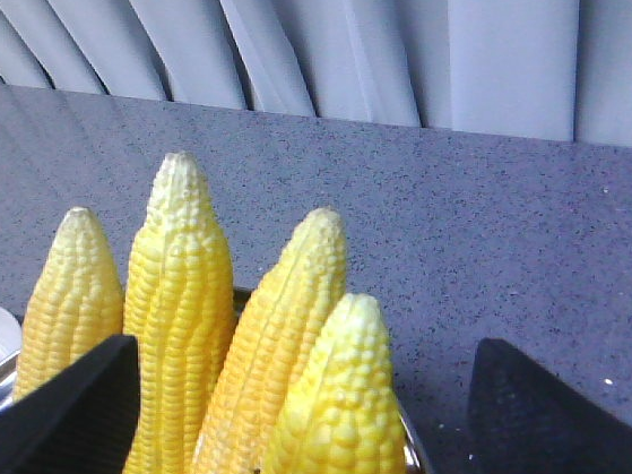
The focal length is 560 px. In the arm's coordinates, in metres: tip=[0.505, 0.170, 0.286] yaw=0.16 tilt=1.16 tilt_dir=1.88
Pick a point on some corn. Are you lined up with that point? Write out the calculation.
Corn: at (180, 318)
Where the gripper would land, going straight down: (357, 461)
Gap right in the picture ≈ -0.068 m
Gap up in the picture ≈ 0.067 m
Picture right, in the arm's axes = (cos(yaw), sin(yaw)) = (cos(0.16), sin(0.16)) = (0.987, 0.159)
Picture up, in the arm's axes = (-sin(yaw), cos(yaw)) = (-0.159, 0.987)
Move = gap right × picture right + gap up × picture up = -0.068 × (0.987, 0.159) + 0.067 × (-0.159, 0.987) = (-0.078, 0.055) m
Target = tip + move = (0.505, 0.170) + (-0.078, 0.055) = (0.427, 0.225) m
Distance to move = √((-0.078)² + 0.055²) = 0.095 m
Lined up (within 0.02 m)? 0.095 ≥ 0.02, so no
